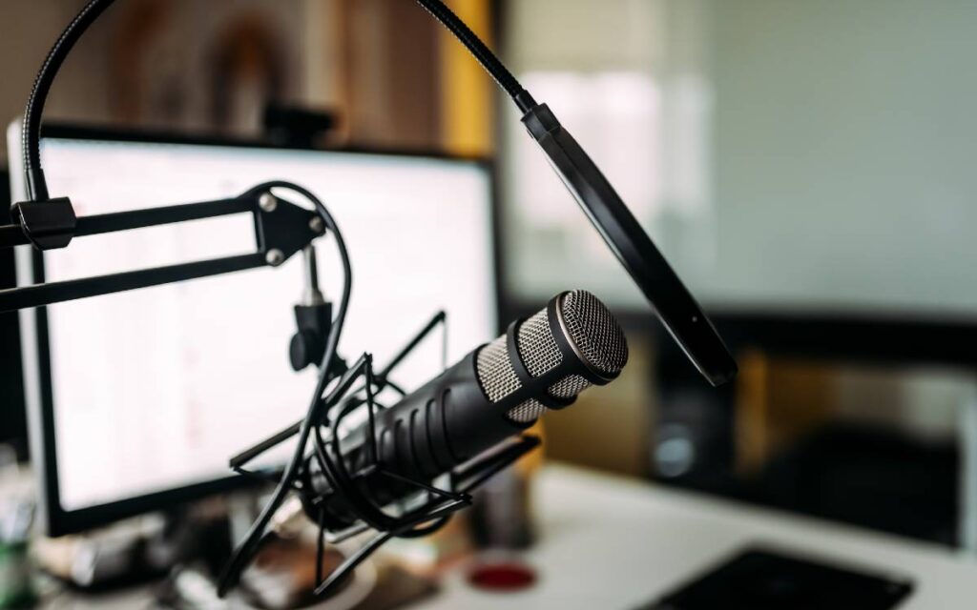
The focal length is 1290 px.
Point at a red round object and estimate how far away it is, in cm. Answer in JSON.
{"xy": [502, 577], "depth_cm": 111.1}
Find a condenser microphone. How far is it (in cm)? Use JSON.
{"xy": [476, 404], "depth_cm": 76.3}
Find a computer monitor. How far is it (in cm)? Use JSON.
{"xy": [229, 331], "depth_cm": 104.0}
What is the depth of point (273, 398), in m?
1.075
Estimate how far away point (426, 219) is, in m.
1.173
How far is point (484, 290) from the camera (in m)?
1.243
